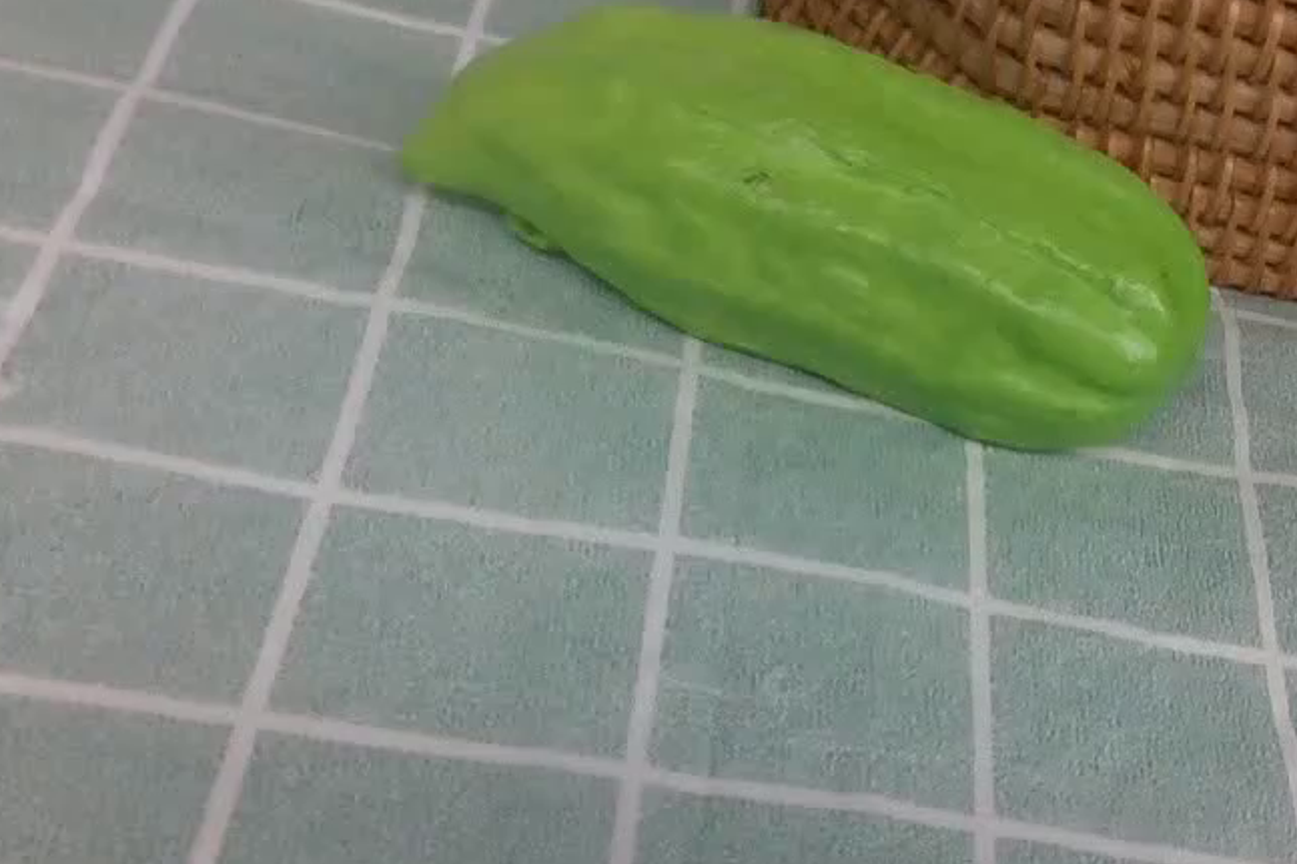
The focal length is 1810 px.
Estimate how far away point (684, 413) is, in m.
0.300
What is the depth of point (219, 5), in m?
0.344
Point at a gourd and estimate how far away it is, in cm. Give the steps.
Location: (822, 219)
Edge pixels: (762, 358), (874, 55)
Size in pixels = sqrt((874 - 762)^2 + (358 - 55)^2) = 323 px
True size: about 5.3 cm
Distance from the camera = focal length * true size / size in pixels = 1810 * 5.3 / 323 = 29.7 cm
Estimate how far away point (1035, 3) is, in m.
0.301
